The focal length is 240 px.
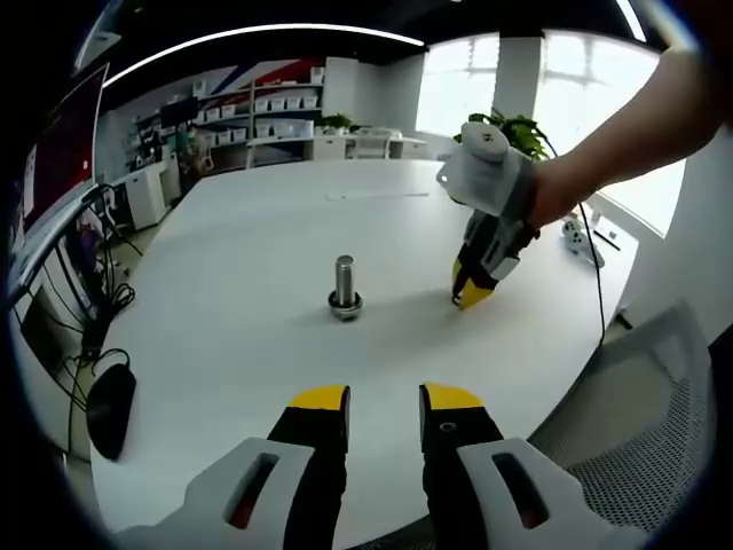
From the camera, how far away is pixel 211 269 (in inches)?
11.99

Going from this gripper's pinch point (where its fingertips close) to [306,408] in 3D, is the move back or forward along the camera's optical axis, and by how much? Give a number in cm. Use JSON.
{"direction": "back", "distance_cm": 4.3}

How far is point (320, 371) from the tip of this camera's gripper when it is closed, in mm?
101

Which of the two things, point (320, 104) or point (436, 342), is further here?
point (320, 104)

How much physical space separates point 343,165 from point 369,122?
440.3 centimetres

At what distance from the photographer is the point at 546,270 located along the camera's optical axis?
39.5cm

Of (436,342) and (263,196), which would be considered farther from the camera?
(263,196)

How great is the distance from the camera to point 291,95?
3.58 metres

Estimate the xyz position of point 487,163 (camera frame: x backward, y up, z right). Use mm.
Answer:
(-164, 92, 85)

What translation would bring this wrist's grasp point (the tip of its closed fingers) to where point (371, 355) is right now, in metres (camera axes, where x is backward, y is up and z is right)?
(-0.101, -0.023, -0.006)

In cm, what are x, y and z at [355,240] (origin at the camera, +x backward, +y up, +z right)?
(-40.5, 6.5, -4.2)

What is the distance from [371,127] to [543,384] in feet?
10.56

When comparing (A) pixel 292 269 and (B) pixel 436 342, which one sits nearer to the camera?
(B) pixel 436 342

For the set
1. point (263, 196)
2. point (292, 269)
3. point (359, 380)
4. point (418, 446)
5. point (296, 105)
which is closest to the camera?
point (418, 446)

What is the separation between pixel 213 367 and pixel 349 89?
211.71 inches

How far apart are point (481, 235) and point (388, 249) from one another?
168 mm

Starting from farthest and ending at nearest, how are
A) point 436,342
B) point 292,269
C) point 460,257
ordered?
point 292,269, point 460,257, point 436,342

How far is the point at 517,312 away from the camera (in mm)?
293

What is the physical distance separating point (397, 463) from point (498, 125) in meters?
1.07

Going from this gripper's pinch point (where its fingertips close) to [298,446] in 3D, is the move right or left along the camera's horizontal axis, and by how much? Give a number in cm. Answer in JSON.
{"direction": "left", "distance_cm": 2.3}

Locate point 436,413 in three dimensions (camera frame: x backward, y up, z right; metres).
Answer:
(-0.081, -0.051, 0.021)

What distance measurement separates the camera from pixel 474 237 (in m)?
0.26

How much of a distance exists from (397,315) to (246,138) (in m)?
5.25

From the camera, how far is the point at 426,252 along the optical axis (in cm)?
39.3

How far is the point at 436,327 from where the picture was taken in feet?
0.86

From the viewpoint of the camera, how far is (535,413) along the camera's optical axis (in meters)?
0.17

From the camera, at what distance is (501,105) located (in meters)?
2.24
